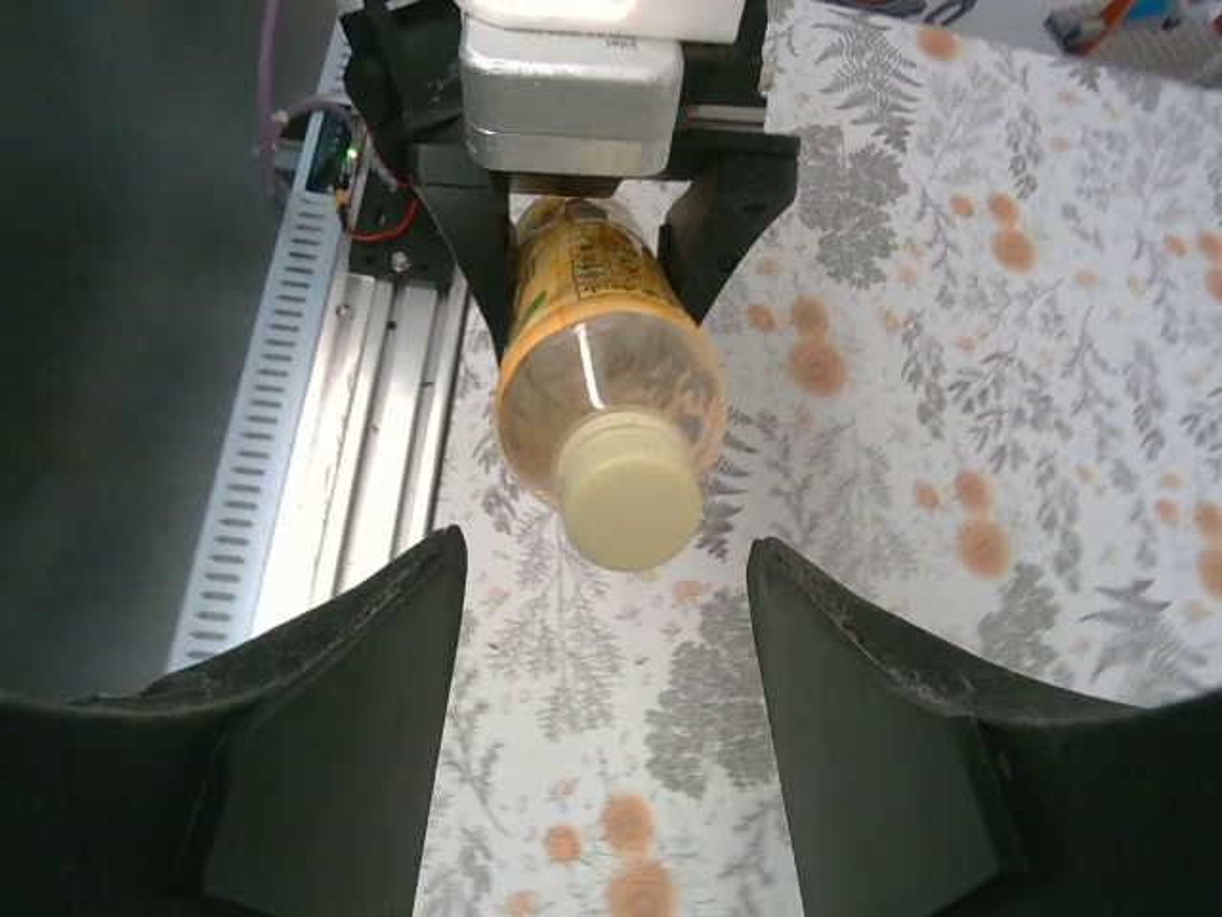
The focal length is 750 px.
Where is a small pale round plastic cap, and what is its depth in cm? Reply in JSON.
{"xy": [631, 488], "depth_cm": 15.1}
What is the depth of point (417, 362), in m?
0.50
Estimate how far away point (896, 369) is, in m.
0.56
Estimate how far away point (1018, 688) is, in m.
0.08
